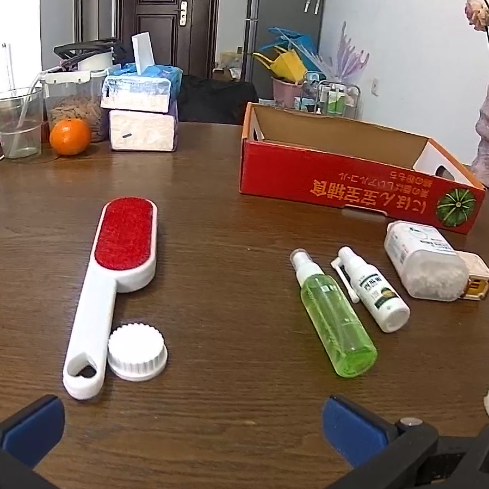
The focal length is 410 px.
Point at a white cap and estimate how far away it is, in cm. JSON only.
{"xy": [137, 351], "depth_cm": 26.2}
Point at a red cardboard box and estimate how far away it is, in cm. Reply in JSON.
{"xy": [337, 162], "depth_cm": 43.6}
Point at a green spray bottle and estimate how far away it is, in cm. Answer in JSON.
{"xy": [346, 341], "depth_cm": 26.1}
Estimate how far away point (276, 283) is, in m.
0.35
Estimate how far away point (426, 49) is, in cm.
121.6
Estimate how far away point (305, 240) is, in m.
0.41
